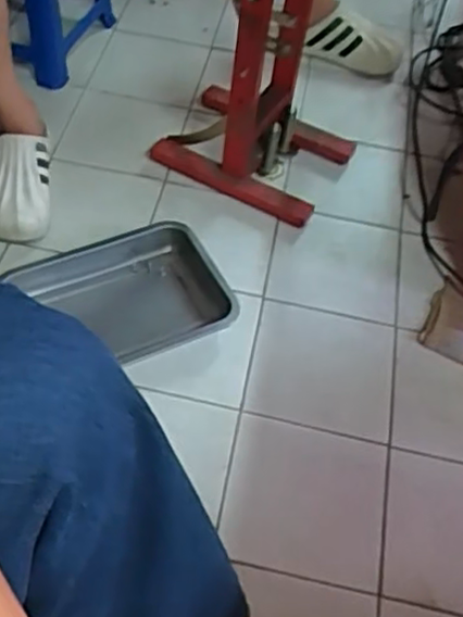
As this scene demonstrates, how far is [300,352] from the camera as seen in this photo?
104.6cm

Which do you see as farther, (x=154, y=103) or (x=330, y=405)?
(x=154, y=103)

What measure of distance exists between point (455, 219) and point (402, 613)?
1.991 ft

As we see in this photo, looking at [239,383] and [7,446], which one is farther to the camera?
[239,383]

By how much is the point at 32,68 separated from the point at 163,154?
294 mm

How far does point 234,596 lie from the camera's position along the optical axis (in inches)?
26.78

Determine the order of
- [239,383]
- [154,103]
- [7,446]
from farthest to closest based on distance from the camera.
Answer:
[154,103] → [239,383] → [7,446]

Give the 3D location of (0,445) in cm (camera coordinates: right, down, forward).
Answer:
(-10.9, 6.5, 34.5)

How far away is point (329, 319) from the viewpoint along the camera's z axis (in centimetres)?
108.1

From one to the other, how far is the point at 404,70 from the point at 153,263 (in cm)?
63.6

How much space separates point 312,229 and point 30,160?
0.439m

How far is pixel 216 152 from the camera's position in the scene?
1.213 metres

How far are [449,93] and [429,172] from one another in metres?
0.227

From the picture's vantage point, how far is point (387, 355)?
1053 millimetres

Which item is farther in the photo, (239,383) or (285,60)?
(285,60)

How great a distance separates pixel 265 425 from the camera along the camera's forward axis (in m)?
0.982

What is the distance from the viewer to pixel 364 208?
1.236 meters

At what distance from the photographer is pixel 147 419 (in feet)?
1.423

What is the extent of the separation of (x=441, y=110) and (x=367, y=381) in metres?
0.589

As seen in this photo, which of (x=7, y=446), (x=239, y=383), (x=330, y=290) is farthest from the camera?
(x=330, y=290)

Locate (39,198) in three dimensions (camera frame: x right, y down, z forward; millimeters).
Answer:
(-277, -159, 1060)

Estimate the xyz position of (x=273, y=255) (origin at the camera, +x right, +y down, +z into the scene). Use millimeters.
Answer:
(62, -79, 1127)

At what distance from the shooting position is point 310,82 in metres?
1.361
